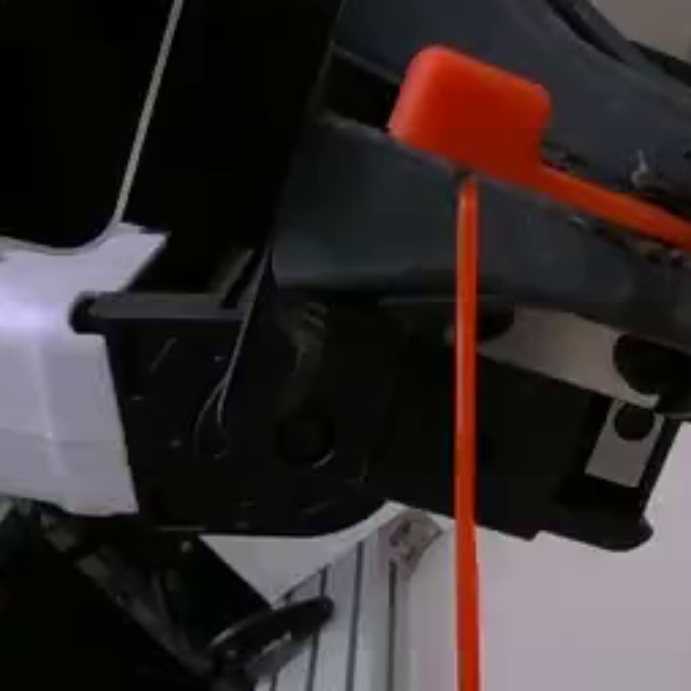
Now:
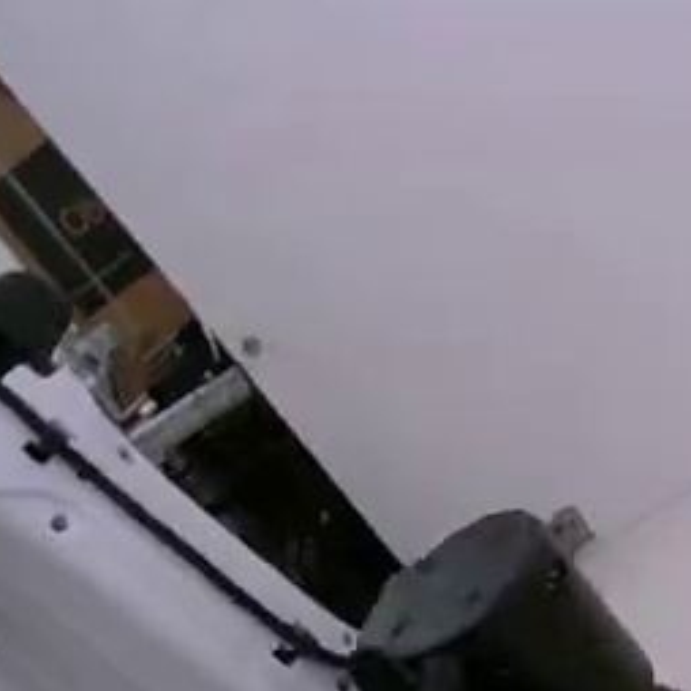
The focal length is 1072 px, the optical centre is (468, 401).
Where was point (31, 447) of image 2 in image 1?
moved
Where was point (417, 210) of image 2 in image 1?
hidden
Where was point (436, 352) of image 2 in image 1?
hidden
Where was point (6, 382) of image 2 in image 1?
moved
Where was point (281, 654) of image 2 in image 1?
moved
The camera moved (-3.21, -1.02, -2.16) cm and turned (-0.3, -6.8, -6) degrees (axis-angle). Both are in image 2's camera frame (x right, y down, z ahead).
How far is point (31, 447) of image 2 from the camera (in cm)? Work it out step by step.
Same point in image 1: it moved, so can't triangulate
Estimated depth ≈ 31.2 cm
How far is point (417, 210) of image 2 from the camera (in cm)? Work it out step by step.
Same point in image 1: hidden, so can't triangulate
Estimated depth ≈ 80.0 cm
